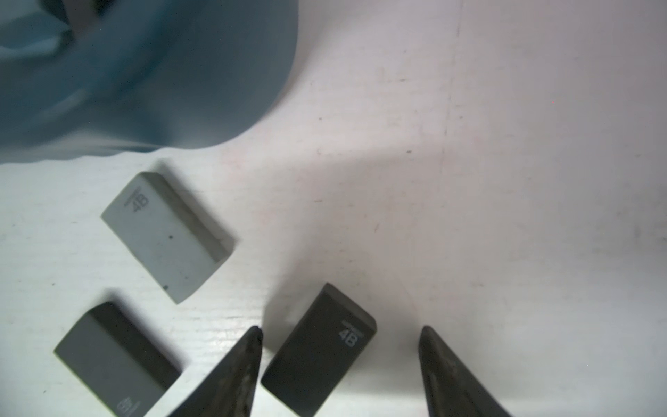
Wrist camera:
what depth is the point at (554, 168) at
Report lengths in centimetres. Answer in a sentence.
The camera is separated from the point at (554, 168) by 8.8 cm.
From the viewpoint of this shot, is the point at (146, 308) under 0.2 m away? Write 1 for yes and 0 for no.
1
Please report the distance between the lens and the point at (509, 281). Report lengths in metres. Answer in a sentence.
The point at (509, 281) is at a depth of 0.092 m.
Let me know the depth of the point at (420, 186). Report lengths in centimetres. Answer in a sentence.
Relative to the camera, the point at (420, 186) sits at a depth of 9.1 cm.
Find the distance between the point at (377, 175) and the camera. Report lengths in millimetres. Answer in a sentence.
The point at (377, 175) lies at roughly 92 mm from the camera.
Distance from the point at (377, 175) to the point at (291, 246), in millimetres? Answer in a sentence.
The vector from the point at (291, 246) to the point at (377, 175) has a length of 44 mm.
